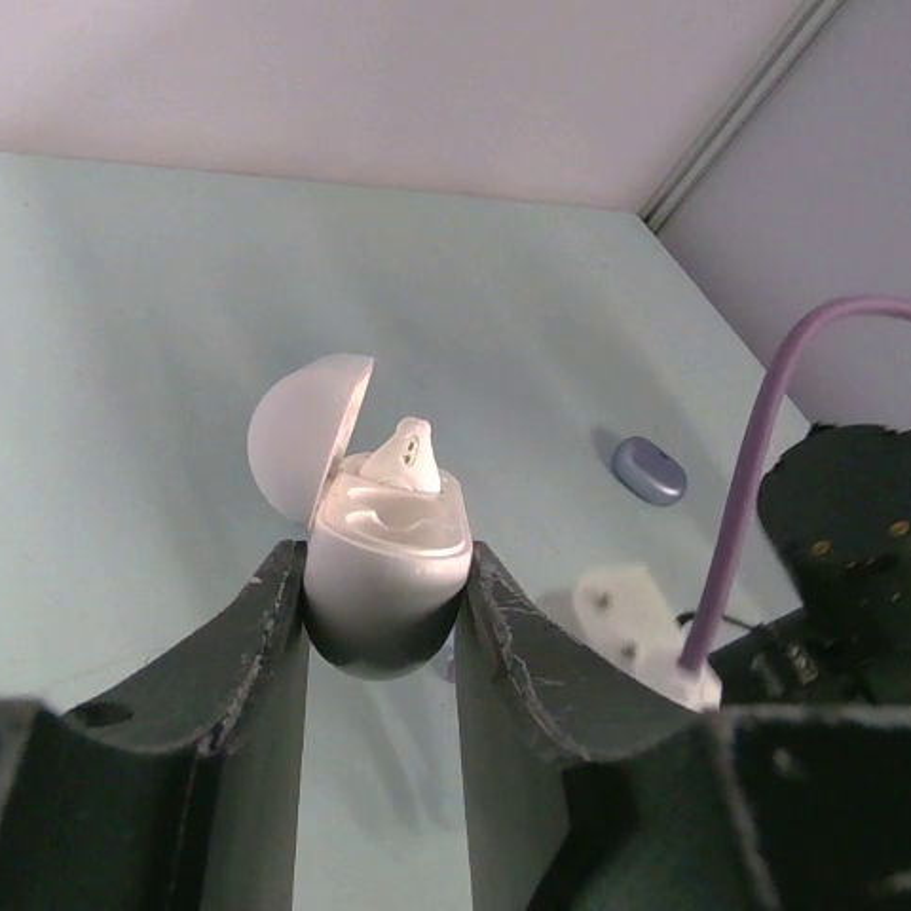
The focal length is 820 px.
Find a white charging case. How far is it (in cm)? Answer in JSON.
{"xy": [390, 532], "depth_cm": 11.7}
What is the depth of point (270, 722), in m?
0.090
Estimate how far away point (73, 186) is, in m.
0.589
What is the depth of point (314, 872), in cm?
37.0
